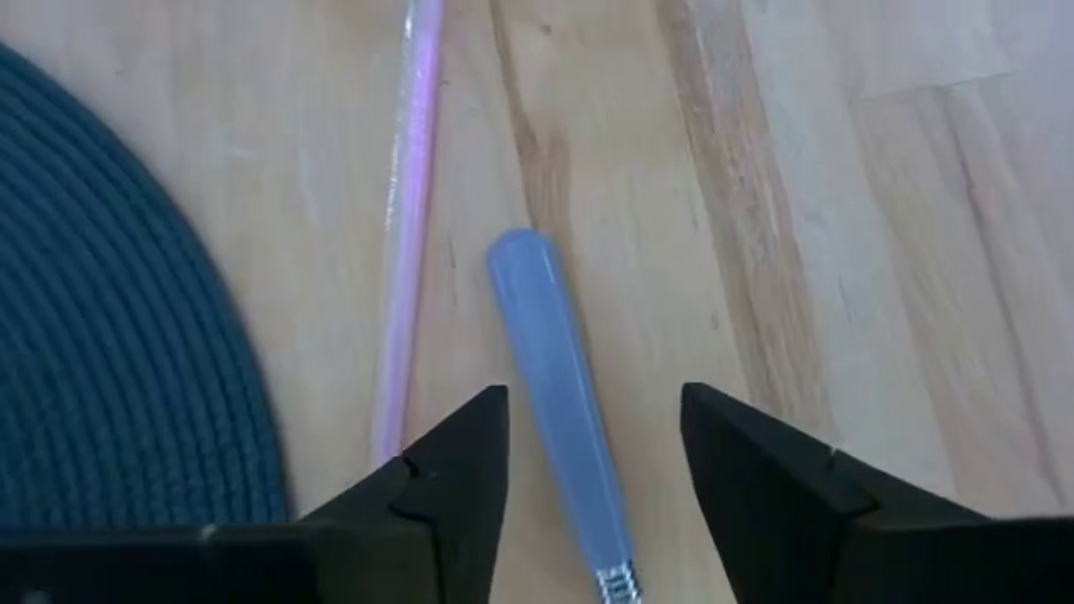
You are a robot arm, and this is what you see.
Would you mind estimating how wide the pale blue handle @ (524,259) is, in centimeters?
The pale blue handle @ (524,259): about 1.5 cm.

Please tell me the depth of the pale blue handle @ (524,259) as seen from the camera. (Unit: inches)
About 5.5 in from the camera.

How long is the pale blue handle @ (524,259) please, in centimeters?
Probably 8.6 cm.

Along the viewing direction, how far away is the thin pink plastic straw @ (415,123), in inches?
5.7 in from the camera.

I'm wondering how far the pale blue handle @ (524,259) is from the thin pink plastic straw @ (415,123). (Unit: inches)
My estimate is 1.9 in.

